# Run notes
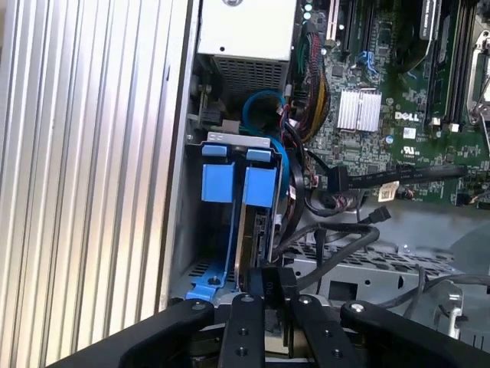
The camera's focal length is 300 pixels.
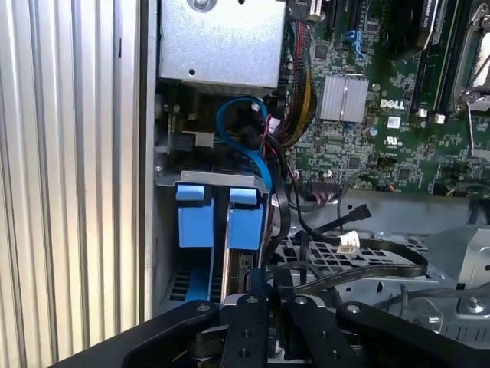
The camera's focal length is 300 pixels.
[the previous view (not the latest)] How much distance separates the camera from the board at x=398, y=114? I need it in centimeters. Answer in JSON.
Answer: {"answer_cm": 33}
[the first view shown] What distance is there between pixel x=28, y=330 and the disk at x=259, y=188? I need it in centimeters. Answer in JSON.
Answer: {"answer_cm": 38}
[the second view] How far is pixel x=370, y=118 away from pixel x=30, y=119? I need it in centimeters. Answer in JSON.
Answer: {"answer_cm": 35}
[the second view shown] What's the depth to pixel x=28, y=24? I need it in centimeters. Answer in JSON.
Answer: {"answer_cm": 29}
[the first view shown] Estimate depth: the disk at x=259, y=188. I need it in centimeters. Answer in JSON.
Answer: {"answer_cm": 21}
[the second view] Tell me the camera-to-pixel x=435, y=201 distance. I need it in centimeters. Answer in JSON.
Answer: {"answer_cm": 35}
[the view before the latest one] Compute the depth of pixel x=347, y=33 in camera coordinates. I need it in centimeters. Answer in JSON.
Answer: {"answer_cm": 33}
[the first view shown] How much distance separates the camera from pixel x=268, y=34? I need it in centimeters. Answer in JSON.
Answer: {"answer_cm": 20}
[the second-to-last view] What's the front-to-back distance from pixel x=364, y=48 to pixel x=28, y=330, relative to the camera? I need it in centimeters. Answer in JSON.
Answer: {"answer_cm": 6}
